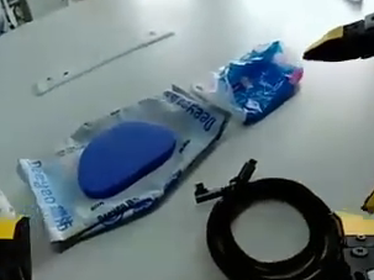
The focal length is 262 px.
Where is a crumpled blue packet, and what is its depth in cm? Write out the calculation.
Position in the image: (260, 79)
Edge pixels: (233, 60), (272, 111)
Apparent span = sqrt((272 - 233)^2 + (111 - 60)^2) = 64 px
Real span: about 7.9 cm
Depth = focal length * real span / apparent span = 262 * 7.9 / 64 = 32.3 cm
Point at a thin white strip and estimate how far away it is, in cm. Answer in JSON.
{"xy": [103, 60], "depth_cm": 46.3}
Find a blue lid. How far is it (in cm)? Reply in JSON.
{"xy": [121, 163], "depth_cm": 25.2}
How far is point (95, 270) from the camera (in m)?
0.176
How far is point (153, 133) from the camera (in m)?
0.281
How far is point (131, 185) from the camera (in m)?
0.239
